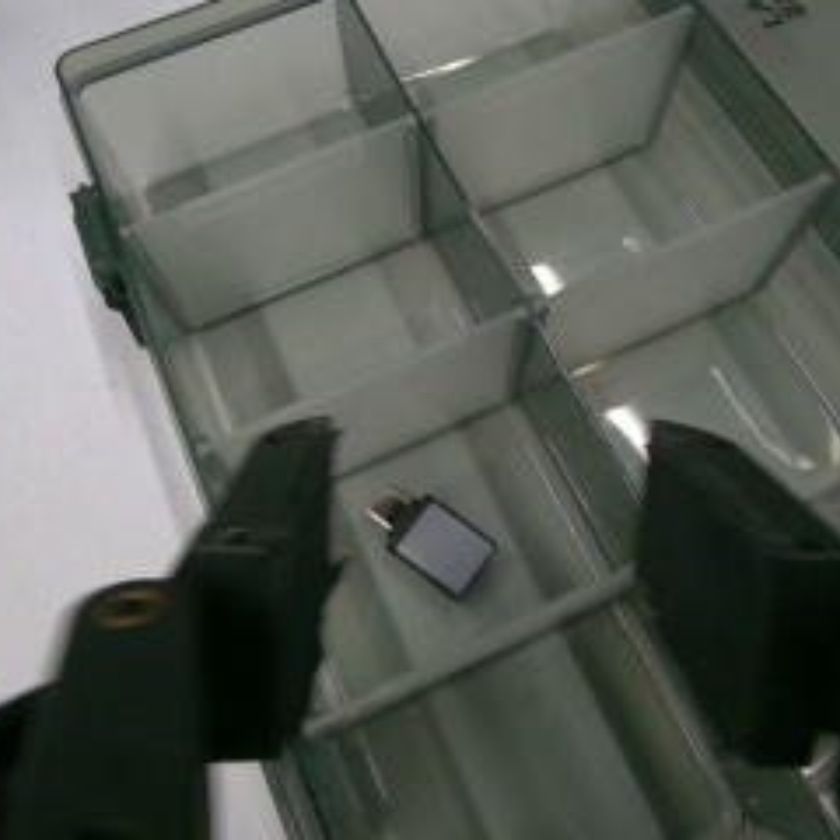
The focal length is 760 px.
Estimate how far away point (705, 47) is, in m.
0.16
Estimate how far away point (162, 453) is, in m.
0.17
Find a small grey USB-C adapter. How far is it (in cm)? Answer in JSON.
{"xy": [435, 540], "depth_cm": 15.6}
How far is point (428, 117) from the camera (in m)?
0.15
